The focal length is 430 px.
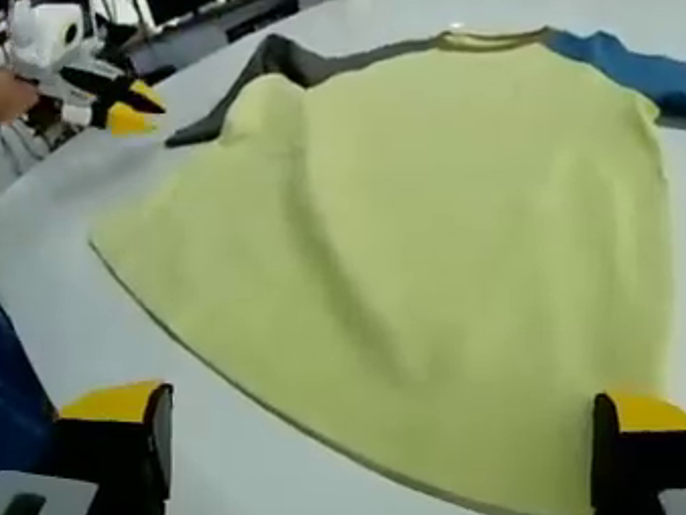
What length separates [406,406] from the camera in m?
0.139

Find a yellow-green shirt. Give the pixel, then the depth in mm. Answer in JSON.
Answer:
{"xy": [441, 240], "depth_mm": 196}

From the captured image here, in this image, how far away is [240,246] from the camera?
238 millimetres

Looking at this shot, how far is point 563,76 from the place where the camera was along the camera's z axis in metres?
0.292

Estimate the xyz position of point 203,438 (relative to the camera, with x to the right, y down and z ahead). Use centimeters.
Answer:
(-5.4, 7.2, 15.1)

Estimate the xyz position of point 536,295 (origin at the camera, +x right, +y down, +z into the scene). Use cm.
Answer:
(7.5, 1.6, 15.6)

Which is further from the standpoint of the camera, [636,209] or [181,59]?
[181,59]

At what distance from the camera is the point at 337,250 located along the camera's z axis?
0.206m

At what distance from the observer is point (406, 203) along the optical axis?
8.79 inches

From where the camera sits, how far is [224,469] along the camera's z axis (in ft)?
0.456

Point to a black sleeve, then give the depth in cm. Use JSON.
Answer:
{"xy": [299, 61], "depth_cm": 45.1}

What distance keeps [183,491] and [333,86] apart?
37.7 cm

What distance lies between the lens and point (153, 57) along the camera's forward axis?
2.487 metres

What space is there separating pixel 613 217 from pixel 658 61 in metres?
0.233

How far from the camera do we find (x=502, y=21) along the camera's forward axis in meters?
0.480

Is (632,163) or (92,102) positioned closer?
(632,163)

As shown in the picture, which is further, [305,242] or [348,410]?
[305,242]

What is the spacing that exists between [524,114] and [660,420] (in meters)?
0.236

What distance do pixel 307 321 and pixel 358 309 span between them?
22 millimetres
